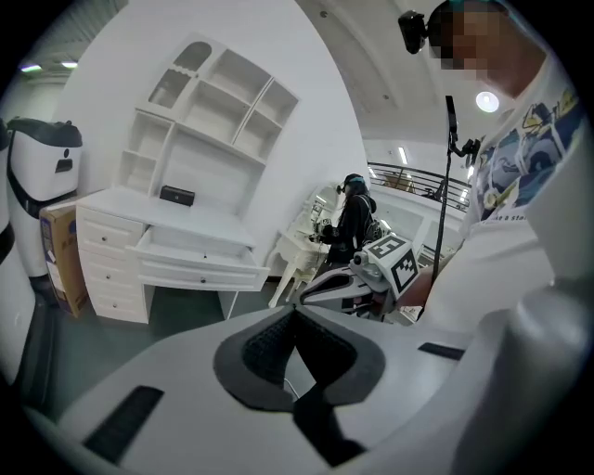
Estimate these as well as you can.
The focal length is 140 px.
Depth to the spot at pixel (249, 175), please. (Unit: m)
1.104 m
What's the camera depth reading for the spot at pixel (238, 211)? (Unit: m)
1.170 m
Could you figure out which of the spot at pixel (195, 195) and the spot at pixel (331, 134) is farther away?
the spot at pixel (331, 134)
What's the range from the camera to the spot at pixel (317, 248)? (Unit: m)
1.437 m
Can you tell how far the spot at pixel (387, 166) is from the camera? (Unit: m)
3.476 m
what's the real distance the spot at pixel (387, 166) to the spot at pixel (317, 248)
(Unit: m)
3.931 m
